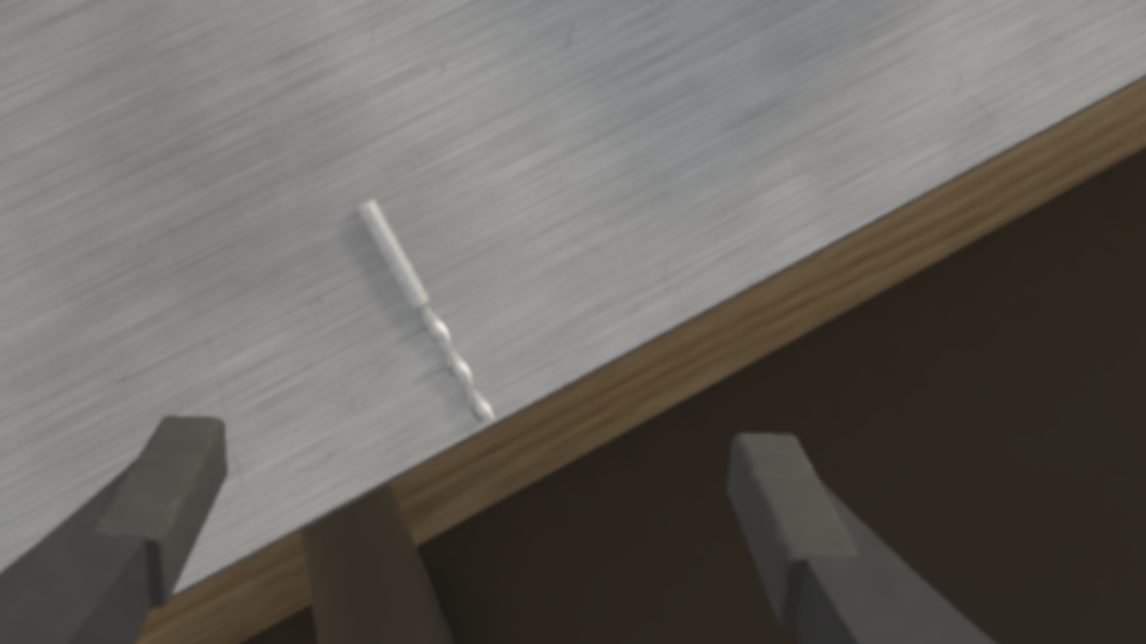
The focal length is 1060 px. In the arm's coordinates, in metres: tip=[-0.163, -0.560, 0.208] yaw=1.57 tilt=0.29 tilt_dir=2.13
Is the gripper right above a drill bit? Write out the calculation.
Drill bit: at (419, 302)
Where the gripper would land: (377, 296)
Offset right in the image ≈ 0.010 m
Offset up in the image ≈ -0.001 m
Image right, in the arm's axes = (cos(yaw), sin(yaw)) = (cos(1.57), sin(1.57)) = (0.001, 1.000)
Image up, in the arm's axes = (-sin(yaw), cos(yaw)) = (-1.000, 0.001)
Move = offset right * image right + offset up * image up = 0.010 * (0.001, 1.000) + (-0.001) * (-1.000, 0.001) = (0.001, 0.010) m
New position = tip + move = (-0.163, -0.560) + (0.001, 0.010) = (-0.162, -0.550) m
Length of the move = sqrt(0.001^2 + 0.010^2) = 0.010 m
Lined up (within 0.02 m)? 0.010 < 0.02, so yes
